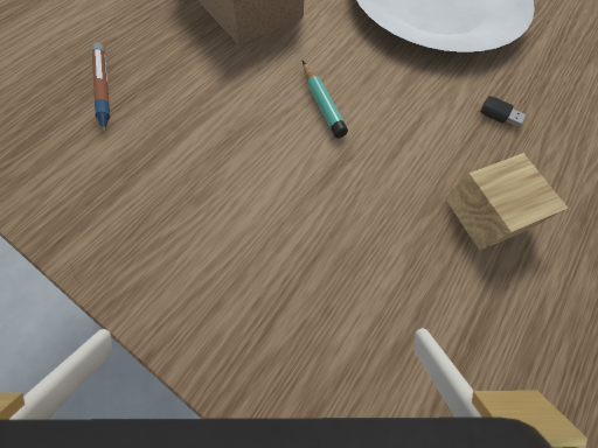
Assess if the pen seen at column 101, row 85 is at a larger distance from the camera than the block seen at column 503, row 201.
yes

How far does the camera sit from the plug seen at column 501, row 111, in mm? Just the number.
265

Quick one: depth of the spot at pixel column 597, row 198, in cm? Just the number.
24.5

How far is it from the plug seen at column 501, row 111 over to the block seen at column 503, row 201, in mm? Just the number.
109

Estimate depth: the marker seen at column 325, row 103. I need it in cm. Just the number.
25.8

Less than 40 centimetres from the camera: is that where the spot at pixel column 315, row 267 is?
yes

